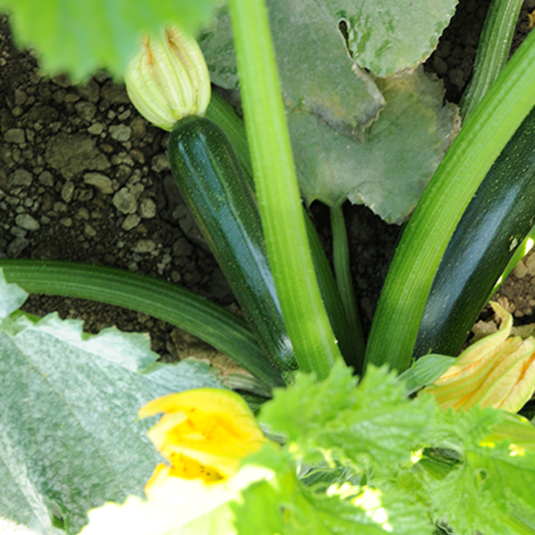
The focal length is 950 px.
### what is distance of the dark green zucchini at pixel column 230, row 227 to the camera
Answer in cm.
65.2

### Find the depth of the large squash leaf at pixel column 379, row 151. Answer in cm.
73.4

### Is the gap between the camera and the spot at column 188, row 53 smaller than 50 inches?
yes

